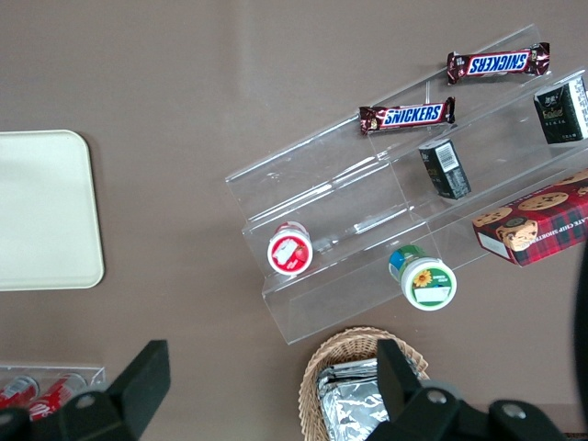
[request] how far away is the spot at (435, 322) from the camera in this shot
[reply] Approximately 0.61 m.
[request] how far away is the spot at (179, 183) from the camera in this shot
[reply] Approximately 0.58 m.
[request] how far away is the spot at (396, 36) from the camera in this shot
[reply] Approximately 0.54 m.
